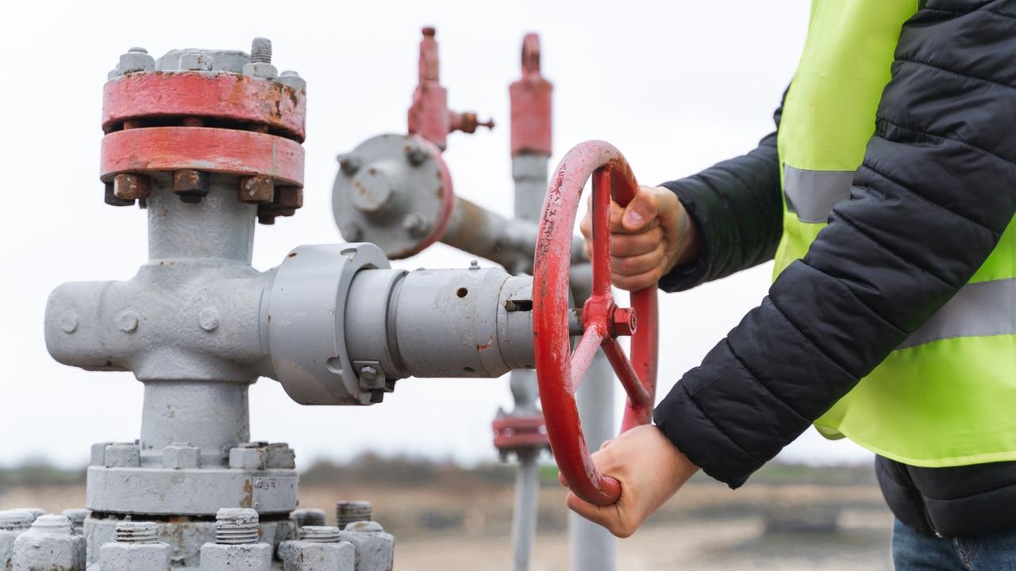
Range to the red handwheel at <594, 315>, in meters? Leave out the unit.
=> 1.70
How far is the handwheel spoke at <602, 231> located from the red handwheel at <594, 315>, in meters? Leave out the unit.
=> 0.08
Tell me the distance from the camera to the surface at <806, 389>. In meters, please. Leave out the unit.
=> 1.61
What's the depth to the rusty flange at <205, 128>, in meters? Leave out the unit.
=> 1.87
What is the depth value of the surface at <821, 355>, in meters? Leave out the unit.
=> 1.61
